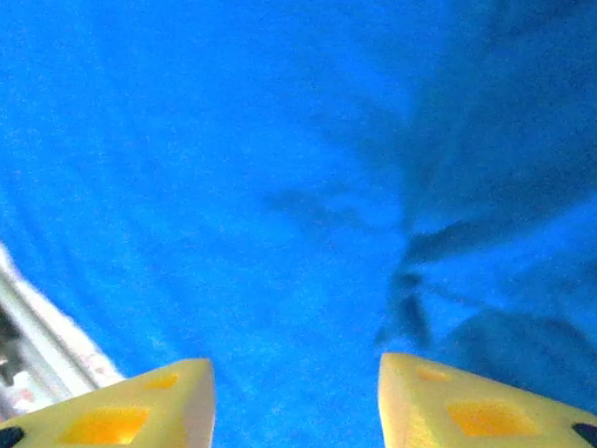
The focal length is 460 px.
**Question:** Roughly how far is the surface at x=113, y=87 from the surface at x=524, y=362 in the actual scene? Answer in millimetres.
**Answer:** approximately 157mm

**Question:** From the viewpoint of this shot, is the surface at x=335, y=196 under 90mm away? Yes or no?
**Answer:** no

**Question:** Which sits closer to the camera, the surface at x=95, y=105 or the surface at x=296, y=226, in this frame?
**Answer:** the surface at x=296, y=226

